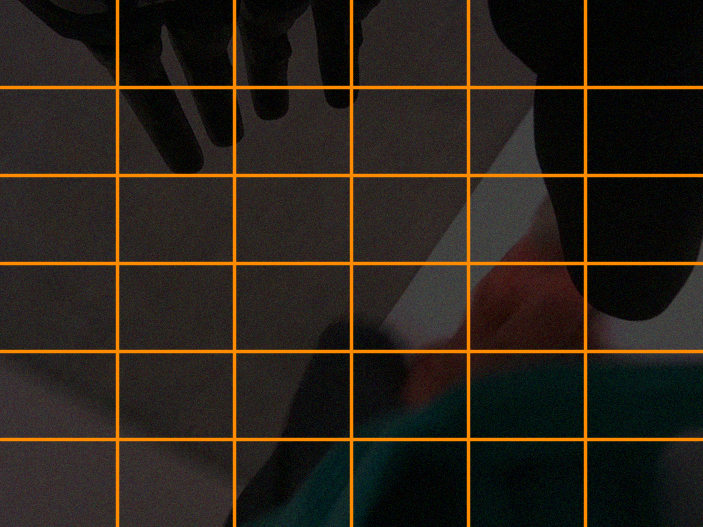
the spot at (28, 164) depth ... 509 millimetres
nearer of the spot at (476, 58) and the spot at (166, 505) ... the spot at (166, 505)
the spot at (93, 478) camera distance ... 479 millimetres
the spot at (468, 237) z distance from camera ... 515 millimetres
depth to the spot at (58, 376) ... 545 millimetres
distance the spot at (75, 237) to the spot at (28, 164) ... 99 millimetres
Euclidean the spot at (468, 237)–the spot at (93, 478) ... 509 millimetres
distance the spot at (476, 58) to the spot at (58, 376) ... 688 millimetres
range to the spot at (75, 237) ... 528 millimetres
